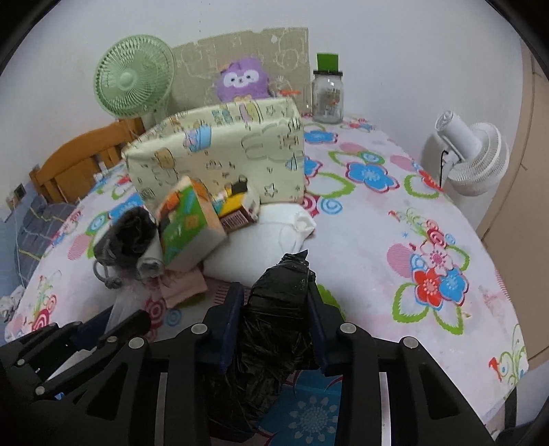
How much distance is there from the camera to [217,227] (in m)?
0.155

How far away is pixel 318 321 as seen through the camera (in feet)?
0.270

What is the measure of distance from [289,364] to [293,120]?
0.184 meters

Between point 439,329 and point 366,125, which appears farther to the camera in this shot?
point 366,125

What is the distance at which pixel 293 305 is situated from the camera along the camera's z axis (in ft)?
0.346

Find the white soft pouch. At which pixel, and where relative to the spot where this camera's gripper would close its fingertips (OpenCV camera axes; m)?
(261, 244), offset (-0.011, -0.029, 0.040)

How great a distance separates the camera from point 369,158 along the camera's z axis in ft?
1.043

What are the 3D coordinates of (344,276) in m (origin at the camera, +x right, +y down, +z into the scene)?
(0.059, 0.035, 0.167)

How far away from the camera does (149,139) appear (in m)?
0.224

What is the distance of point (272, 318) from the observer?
103 mm

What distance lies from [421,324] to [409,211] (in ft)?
0.473

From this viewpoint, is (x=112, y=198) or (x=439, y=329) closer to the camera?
(x=439, y=329)

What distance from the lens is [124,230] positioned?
173mm

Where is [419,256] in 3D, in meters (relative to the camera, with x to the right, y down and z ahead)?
(0.144, 0.021, 0.170)

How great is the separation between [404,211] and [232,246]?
20.0cm

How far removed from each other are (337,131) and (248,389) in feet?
1.567

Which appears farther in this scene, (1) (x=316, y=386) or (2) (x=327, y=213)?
(2) (x=327, y=213)

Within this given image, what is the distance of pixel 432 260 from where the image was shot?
0.165m
